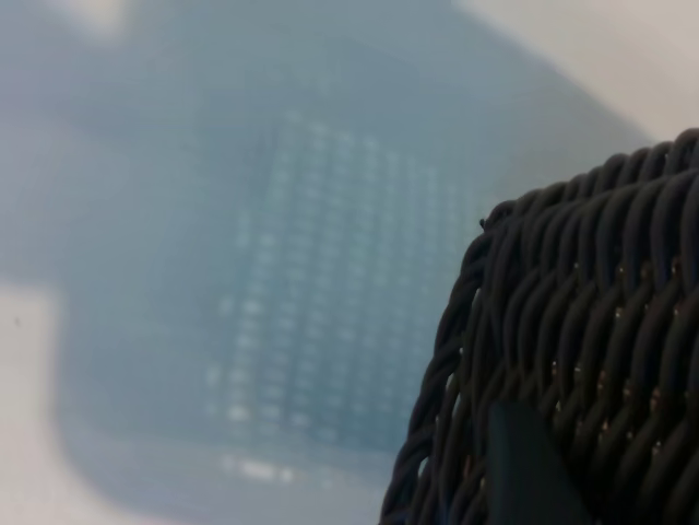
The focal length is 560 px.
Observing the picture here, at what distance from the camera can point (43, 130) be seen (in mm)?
146

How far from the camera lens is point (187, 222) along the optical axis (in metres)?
0.16

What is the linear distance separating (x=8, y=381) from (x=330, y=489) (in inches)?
3.85

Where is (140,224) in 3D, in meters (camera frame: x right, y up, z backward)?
(-0.059, 0.006, -0.155)

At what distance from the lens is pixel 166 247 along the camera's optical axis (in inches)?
6.20

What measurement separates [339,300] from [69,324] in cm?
7.8

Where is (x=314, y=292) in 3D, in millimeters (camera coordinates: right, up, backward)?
(-14, -14, -180)

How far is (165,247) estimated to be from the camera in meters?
0.16

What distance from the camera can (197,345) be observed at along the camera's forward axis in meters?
0.16

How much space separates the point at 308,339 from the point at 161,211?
5.9 cm

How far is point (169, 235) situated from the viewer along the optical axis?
0.16m

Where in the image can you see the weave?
(590, 316)

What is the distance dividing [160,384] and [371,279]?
0.241 feet

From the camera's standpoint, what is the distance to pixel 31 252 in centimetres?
14.1

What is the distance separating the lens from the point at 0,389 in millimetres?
140
